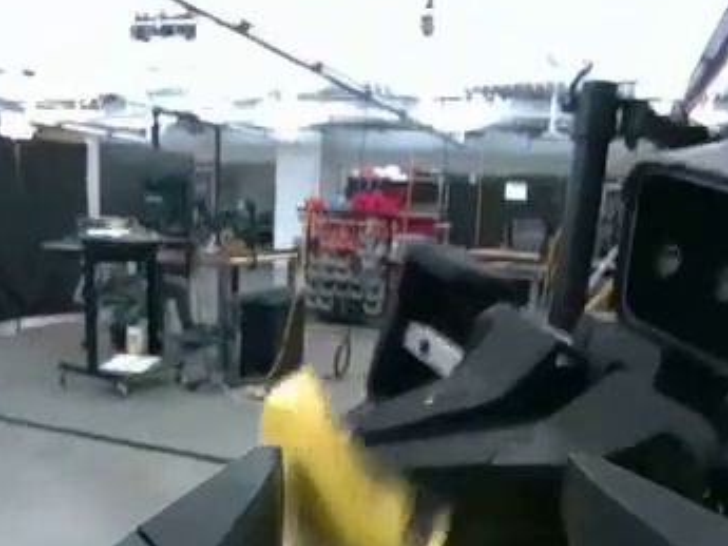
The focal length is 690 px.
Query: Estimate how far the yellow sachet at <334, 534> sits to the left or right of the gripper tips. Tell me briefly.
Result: Around 1.6 cm to the left.
